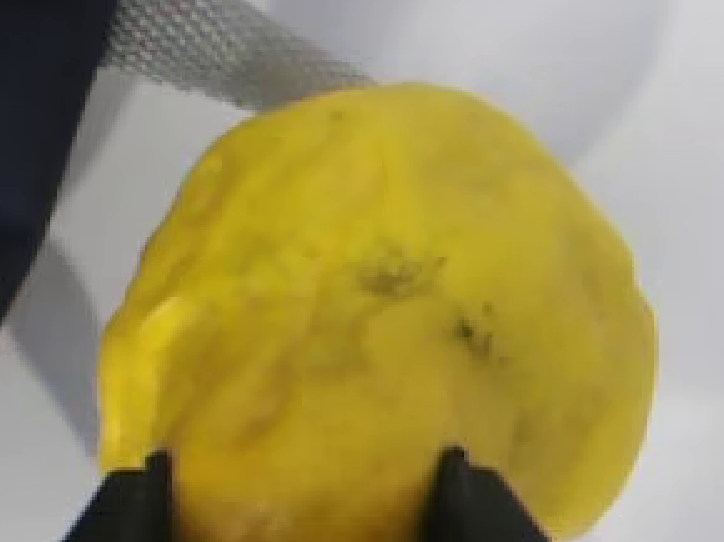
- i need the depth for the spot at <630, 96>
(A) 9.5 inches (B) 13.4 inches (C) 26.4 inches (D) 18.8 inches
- (A)
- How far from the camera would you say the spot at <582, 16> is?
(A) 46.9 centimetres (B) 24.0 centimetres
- (B)
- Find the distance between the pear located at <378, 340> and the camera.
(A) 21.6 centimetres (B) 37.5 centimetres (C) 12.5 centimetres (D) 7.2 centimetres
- (C)
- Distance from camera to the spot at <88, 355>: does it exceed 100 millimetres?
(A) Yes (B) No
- (A)
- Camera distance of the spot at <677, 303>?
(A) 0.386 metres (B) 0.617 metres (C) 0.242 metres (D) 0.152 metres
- (C)
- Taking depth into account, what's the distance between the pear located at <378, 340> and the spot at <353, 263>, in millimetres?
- 10 millimetres.
